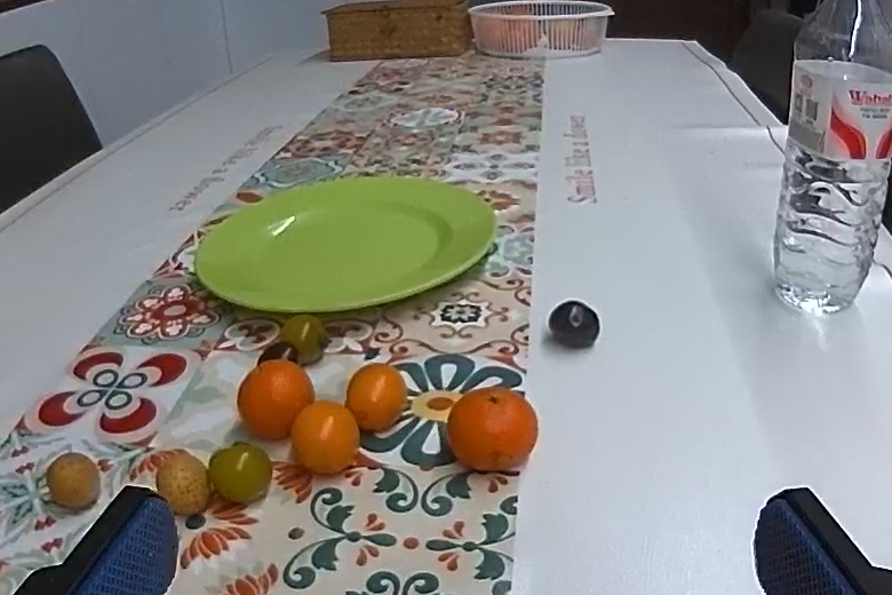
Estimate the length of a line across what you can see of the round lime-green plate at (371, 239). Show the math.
True size ≈ 21.5 cm
Opposite edges: (195, 266), (493, 223)
Size in pixels = √((493 − 195)² + (266 − 223)²) = 301 px
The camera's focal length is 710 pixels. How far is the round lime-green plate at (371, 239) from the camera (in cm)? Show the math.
Depth = focal length × true size ÷ size in pixels = 710 × 21.5 ÷ 301 = 50.7 cm
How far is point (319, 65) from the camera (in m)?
1.231
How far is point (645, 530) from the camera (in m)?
0.275
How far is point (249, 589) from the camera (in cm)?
25.4
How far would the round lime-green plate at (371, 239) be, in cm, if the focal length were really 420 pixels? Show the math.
Depth = focal length × true size ÷ size in pixels = 420 × 21.5 ÷ 301 = 30.0 cm
